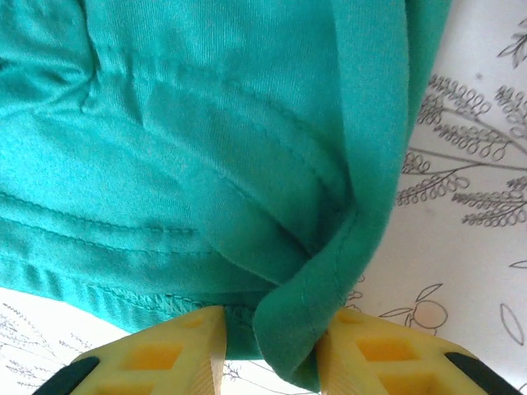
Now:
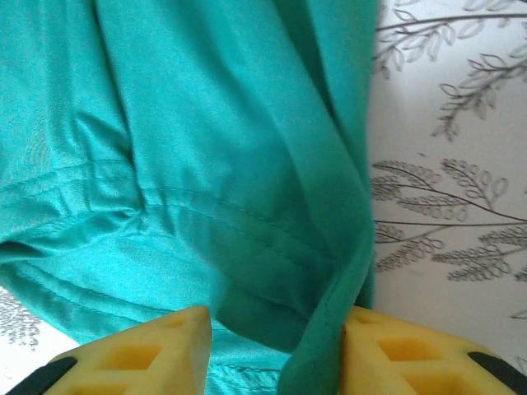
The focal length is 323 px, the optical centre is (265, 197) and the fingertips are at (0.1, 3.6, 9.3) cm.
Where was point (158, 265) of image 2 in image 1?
[101, 162]
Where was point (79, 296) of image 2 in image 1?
out of view
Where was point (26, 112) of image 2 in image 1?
out of view
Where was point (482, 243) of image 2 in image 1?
[509, 187]
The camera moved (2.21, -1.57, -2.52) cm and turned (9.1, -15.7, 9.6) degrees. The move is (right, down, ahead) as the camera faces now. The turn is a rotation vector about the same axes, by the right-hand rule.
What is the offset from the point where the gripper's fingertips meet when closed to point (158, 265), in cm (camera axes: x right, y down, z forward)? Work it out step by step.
In image 1: (101, 162)
Lens distortion: small
With the camera's turn undone = (101, 162) rotated by (-9.1, 15.7, -9.6) degrees = (202, 233)
Disparity in x = 202 - 158 = 44 px
Pixels from centre = 202 - 265 = -63 px
Depth = (focal length * move right - pixels from centre * move ahead) / disparity = (323 * 2.21 - (-63) * (-2.52)) / 44 = (713.83 - 158.76) / 44 = 555.07 / 44 = 12.6 cm
Right of the camera = (x - centre x) * depth / focal length = (158 - 265) * 12.6 / 323 = -4.2 cm
Down from the camera = (y - centre y) * depth / focal length = (265 - 197) * 12.6 / 323 = 2.7 cm
From the fingertips = (right, down, depth) - fingertips = (-4.2, 2.7, 12.6) - (0.1, 3.6, 9.3) = (-4.3, -0.9, 3.3) cm
Between the fingers? no
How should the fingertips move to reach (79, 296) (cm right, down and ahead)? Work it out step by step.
In image 1: out of view, so can't triangulate
Depth by eye ~ 15.1 cm
Right of the camera = (x - centre x) * depth / focal length = (79 - 265) * 15.1 / 323 = -8.7 cm
Down from the camera = (y - centre y) * depth / focal length = (296 - 197) * 15.1 / 323 = 4.6 cm
From the fingertips = (right, down, depth) - fingertips = (-8.7, 4.6, 15.1) - (0.1, 3.6, 9.3) = (-8.8, 1.0, 5.8) cm
Between the fingers? no
